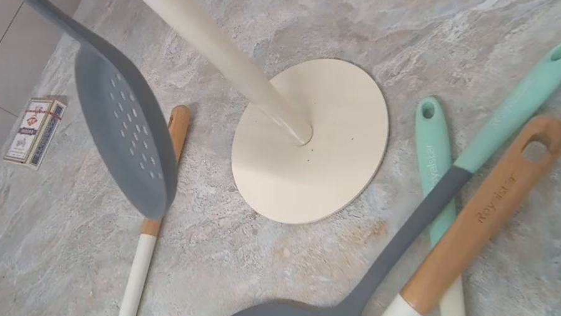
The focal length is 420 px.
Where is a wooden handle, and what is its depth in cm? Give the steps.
Location: (518, 172)
Endpoints: (410, 304), (560, 120)
Span in pixels = √((560 - 410)² + (304 - 120)²) = 237 px
Physical span ≈ 12.7 cm
Distance from the camera = focal length · physical span / span in pixels = 420 · 12.7 / 237 = 22.5 cm
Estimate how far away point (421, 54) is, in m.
0.338
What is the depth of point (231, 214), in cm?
37.2
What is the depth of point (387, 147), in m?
0.322
